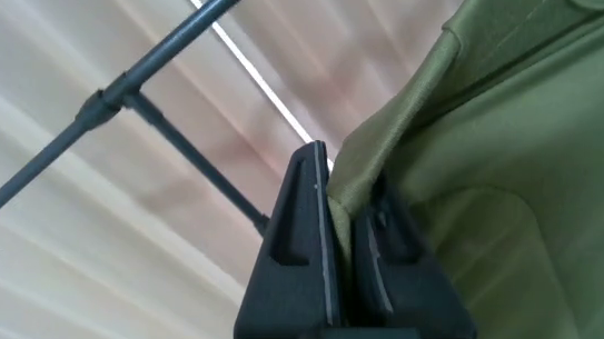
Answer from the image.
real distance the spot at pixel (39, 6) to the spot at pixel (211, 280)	0.715 m
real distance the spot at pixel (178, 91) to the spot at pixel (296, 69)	0.252 m
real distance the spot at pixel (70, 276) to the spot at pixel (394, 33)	0.938 m
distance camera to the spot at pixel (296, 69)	0.759 m
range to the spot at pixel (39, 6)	0.636 m
